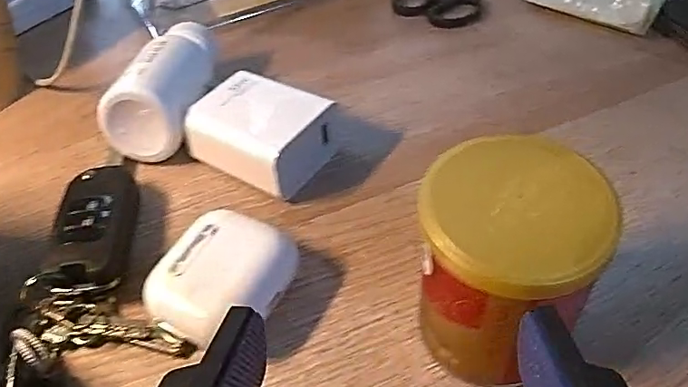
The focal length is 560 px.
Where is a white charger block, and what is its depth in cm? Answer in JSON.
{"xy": [261, 130], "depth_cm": 22.5}
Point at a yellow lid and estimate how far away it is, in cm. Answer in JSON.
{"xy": [518, 217], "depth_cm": 14.5}
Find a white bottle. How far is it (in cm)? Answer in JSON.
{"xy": [140, 114], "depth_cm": 23.0}
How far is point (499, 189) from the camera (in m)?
0.152
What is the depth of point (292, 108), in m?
0.236
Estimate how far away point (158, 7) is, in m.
0.364
